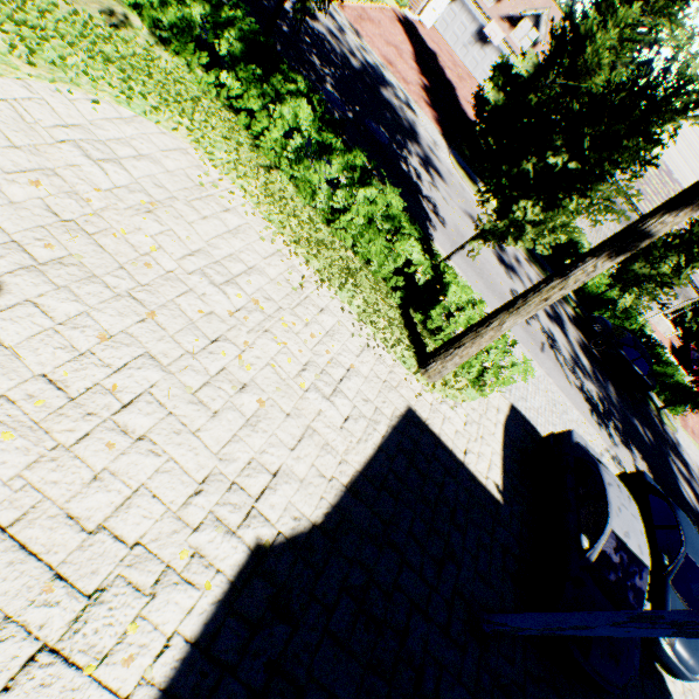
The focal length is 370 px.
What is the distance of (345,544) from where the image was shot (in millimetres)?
5118

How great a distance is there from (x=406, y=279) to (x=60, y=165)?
7.08 metres

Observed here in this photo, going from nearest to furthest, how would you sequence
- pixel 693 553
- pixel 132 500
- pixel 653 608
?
pixel 132 500 < pixel 653 608 < pixel 693 553

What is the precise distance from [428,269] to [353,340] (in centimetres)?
266

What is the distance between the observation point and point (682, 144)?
25.9 metres

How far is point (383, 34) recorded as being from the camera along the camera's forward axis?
23182 millimetres

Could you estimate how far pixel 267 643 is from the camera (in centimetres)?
396

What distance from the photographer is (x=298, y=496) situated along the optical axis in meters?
5.02

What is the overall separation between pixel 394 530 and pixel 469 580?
1.77 metres

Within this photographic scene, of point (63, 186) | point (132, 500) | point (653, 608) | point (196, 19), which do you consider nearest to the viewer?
point (132, 500)

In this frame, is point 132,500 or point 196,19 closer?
point 132,500

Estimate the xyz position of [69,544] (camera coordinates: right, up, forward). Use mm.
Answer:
(-2534, -1763, 3346)

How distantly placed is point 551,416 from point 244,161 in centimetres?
1111

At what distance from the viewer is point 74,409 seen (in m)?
3.86

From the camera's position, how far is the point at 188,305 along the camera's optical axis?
17.6 ft

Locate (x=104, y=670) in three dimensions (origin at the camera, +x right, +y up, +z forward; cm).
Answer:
(-206, -270, 311)

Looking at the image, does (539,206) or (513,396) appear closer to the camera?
(539,206)

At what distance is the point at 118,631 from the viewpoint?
328 cm

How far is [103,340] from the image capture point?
437 cm

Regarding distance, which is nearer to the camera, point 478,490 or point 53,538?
point 53,538

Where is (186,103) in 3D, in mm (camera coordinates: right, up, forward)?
(-3330, 5016, 7610)

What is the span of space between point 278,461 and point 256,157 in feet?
22.0

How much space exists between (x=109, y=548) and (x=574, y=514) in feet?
26.0
